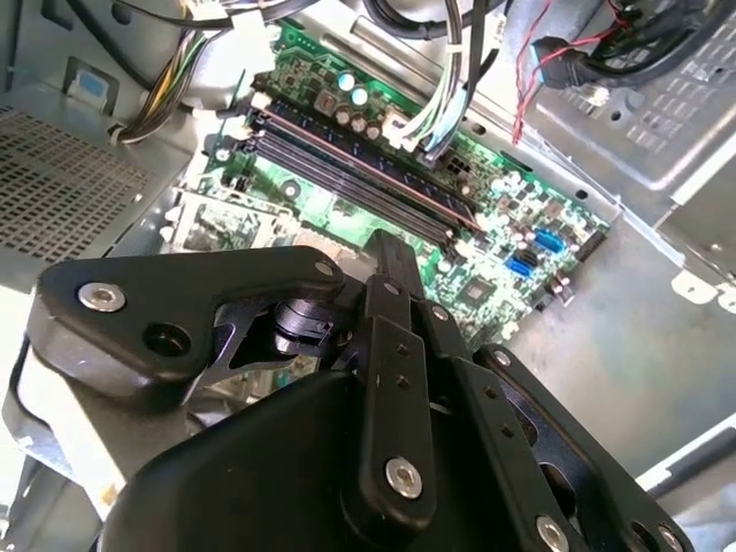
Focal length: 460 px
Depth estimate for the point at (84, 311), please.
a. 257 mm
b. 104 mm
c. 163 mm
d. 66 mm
d. 66 mm
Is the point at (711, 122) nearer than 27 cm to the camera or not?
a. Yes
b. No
a. Yes
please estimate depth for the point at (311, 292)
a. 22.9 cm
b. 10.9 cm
b. 10.9 cm
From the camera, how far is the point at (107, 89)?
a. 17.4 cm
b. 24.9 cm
b. 24.9 cm
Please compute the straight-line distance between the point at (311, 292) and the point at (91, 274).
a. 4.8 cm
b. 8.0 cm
a. 4.8 cm
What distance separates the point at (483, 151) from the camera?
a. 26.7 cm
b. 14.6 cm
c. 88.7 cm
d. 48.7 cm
a. 26.7 cm
